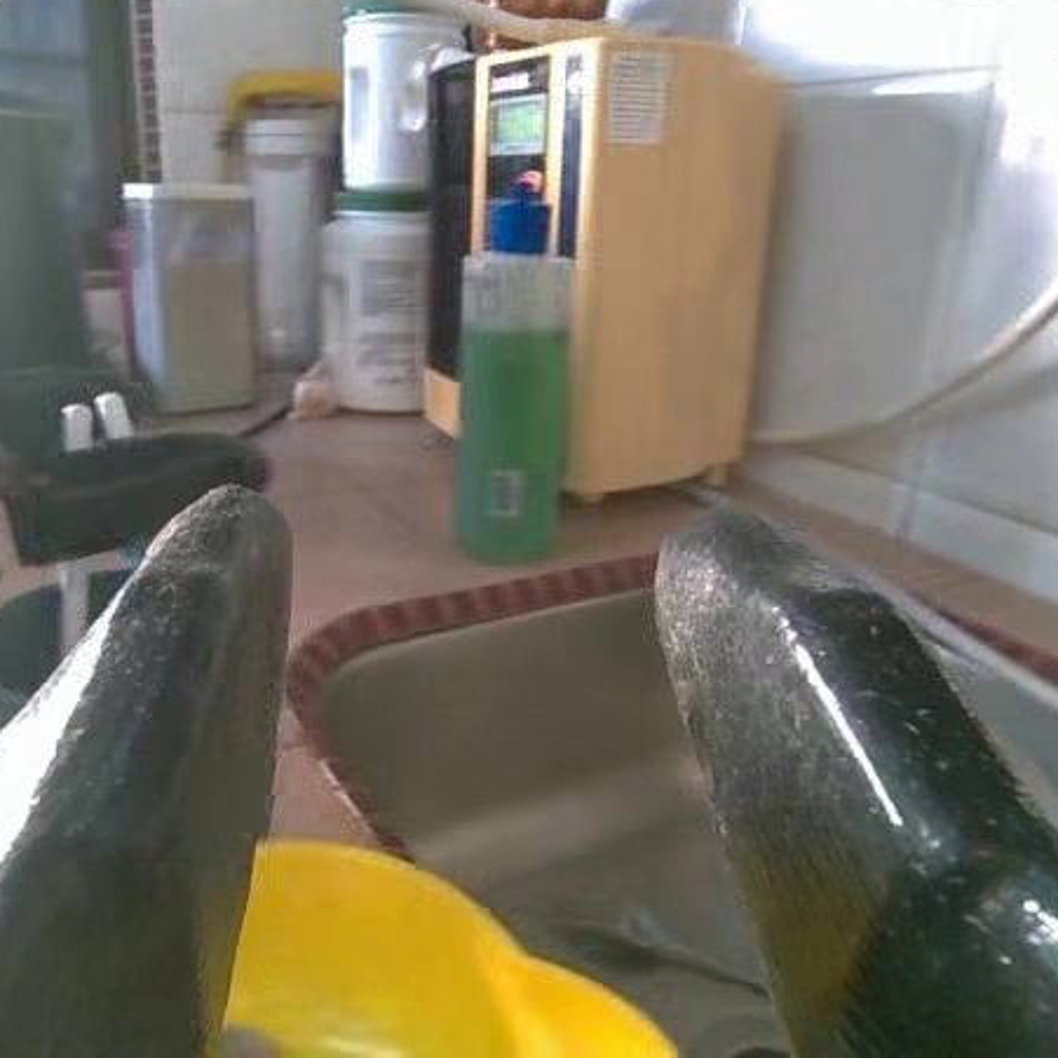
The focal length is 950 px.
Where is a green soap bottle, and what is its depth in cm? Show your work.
Location: (517, 289)
Opposite edges: (460, 372), (566, 375)
Apparent size = √((566 − 460)² + (375 − 372)²) = 106 px
Actual size ≈ 5.7 cm
Depth = focal length × actual size / apparent size = 950 × 5.7 / 106 = 51.1 cm
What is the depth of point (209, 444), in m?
0.28
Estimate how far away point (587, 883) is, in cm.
51.4
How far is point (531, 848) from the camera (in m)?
0.52
